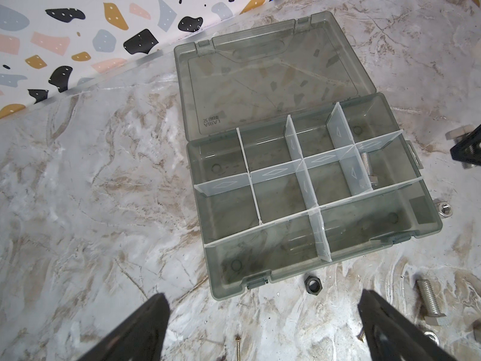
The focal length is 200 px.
Prompt: From the camera's view, the space between the thin brass wood screw at (238,341) and the black nut at (314,285) lies on which side of the black nut at (314,285), right or left?
(a) right
(b) left
Response: b

Prompt: Would a rule saying the gripper must be to the right of the black nut at (314,285), in the camera's view, be satisfied?
(a) yes
(b) no
Response: b

